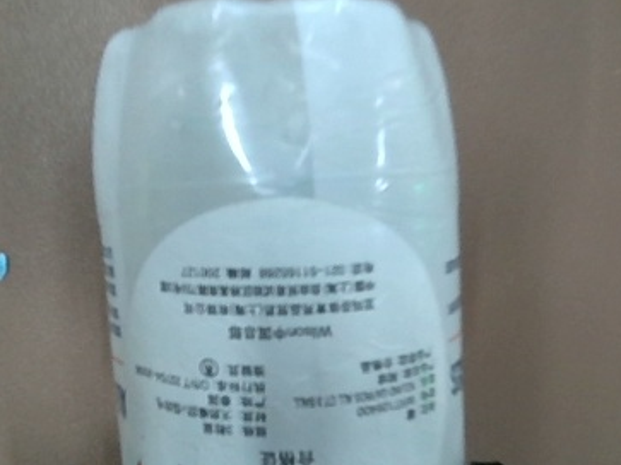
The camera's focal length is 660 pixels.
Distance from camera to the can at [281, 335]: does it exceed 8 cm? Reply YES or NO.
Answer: YES
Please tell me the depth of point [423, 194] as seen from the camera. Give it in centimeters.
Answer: It's about 11.8 cm away.
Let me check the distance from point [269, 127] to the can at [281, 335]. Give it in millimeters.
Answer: My estimate is 35 mm.
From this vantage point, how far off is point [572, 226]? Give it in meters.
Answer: Approximately 0.187 m.
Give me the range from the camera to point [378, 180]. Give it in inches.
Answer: Approximately 4.4 in.
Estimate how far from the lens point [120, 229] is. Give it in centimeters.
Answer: It's 12.0 cm away.
